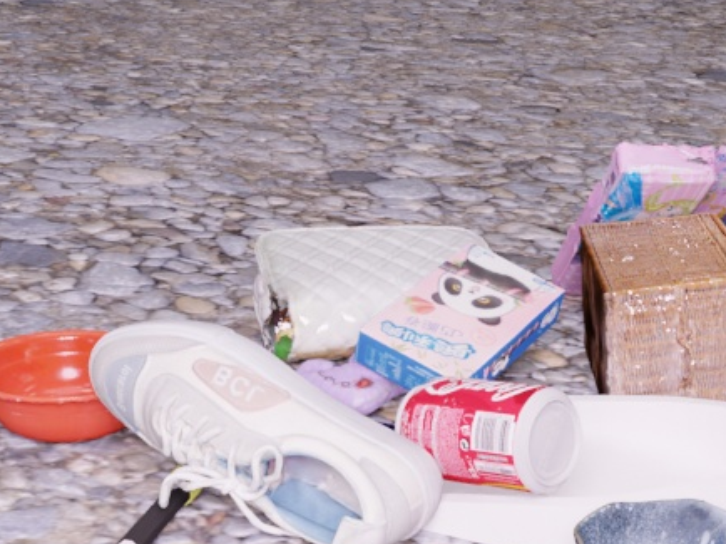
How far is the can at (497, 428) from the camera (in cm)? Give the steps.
Opposite edges: (395, 418), (576, 445)
Physical size ≈ 11.0 cm
Apparent size = √((576 − 395)² + (445 − 418)²) = 183 px
Focal length ≈ 1530 px
Depth = focal length × physical size / apparent size = 1530 × 11.0 / 183 = 92.0 cm
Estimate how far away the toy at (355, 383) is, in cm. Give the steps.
Opposite edges: (305, 360), (385, 404)
Physical size ≈ 6.6 cm
Apparent size = √((385 − 305)² + (404 − 360)²) = 91 px
Depth = focal length × physical size / apparent size = 1530 × 6.6 / 91 = 111.0 cm
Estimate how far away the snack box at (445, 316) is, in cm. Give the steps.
Opposite edges: (353, 358), (564, 292)
Physical size ≈ 16.1 cm
Apparent size = √((564 − 353)² + (358 − 292)²) = 221 px
Depth = focal length × physical size / apparent size = 1530 × 16.1 / 221 = 111.5 cm
